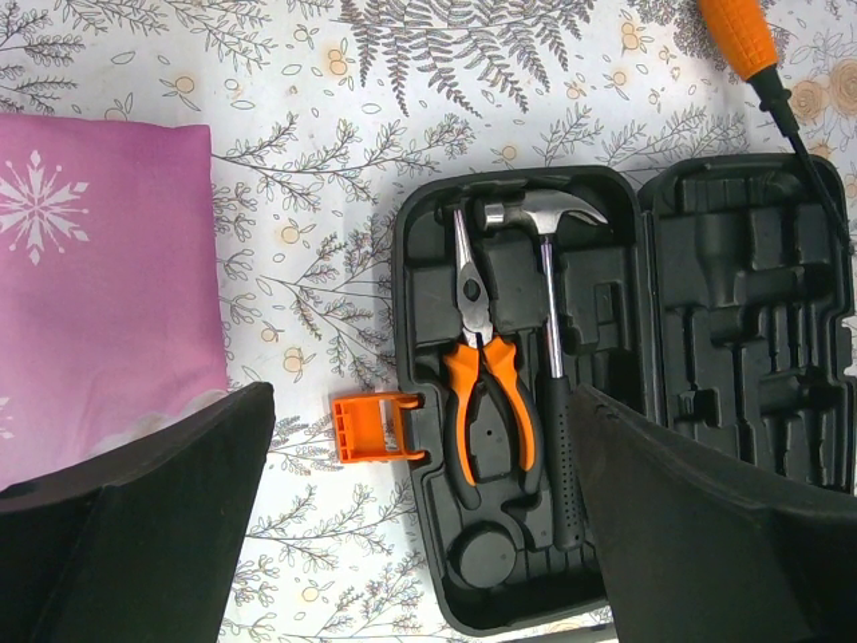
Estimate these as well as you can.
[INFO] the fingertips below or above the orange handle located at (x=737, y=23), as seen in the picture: Below.
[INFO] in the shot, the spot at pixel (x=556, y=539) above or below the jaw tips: Below.
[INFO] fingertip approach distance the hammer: 0.151 m.
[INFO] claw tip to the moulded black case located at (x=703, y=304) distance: 0.250 m.
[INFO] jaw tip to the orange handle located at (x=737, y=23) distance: 0.318 m.
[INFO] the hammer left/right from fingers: 0.063 m to the right.
